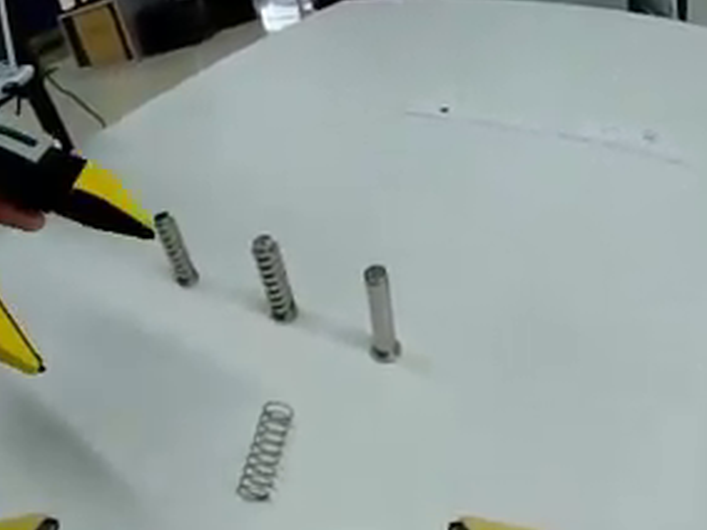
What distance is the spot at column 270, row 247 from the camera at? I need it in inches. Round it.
12 inches
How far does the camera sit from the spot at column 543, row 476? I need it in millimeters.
222 millimeters
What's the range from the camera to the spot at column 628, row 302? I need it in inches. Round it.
12 inches
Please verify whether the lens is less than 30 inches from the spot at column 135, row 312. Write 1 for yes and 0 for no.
1
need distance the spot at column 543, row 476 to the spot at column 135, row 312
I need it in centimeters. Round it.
29 centimeters
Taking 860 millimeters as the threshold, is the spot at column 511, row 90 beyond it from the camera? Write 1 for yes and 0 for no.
0
